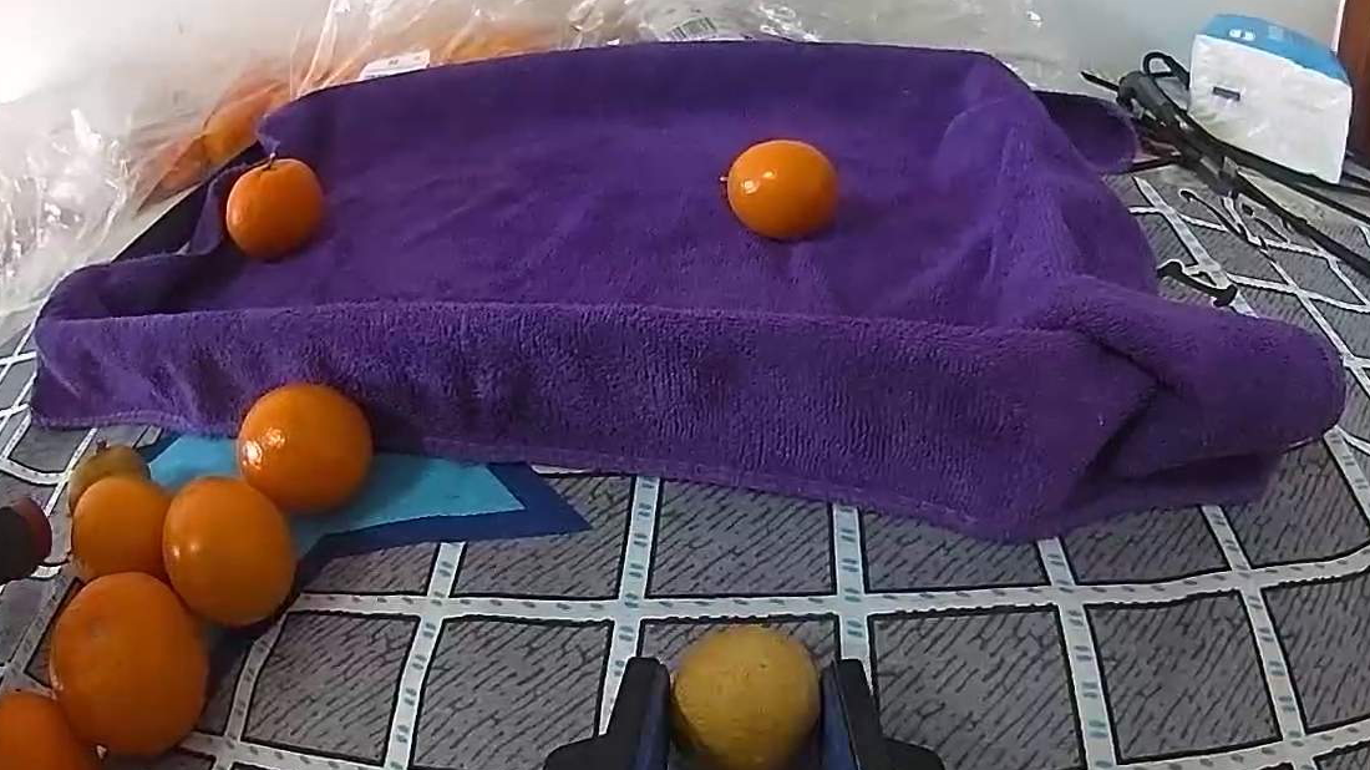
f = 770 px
If the small orange at pixel (130,664) were spun around to face directly away from the yellow fruit at pixel (745,687), which side of the picture would it be facing, left or right?
Answer:
left
If the picture were gradually cropped from its left side, which of the small orange at pixel (130,664) or the yellow fruit at pixel (745,687) would survive longer?
Answer:
the yellow fruit
